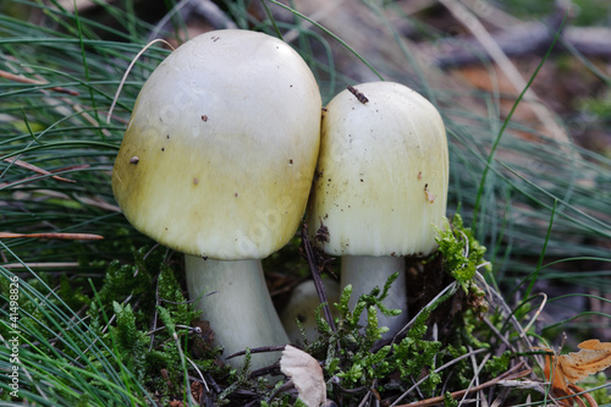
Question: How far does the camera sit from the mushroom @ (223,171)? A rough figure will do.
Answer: Around 18 cm

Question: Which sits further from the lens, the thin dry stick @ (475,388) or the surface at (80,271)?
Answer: The surface at (80,271)

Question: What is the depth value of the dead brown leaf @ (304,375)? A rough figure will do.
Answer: Around 18 cm

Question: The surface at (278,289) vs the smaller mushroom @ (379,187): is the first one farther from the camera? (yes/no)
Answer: Yes

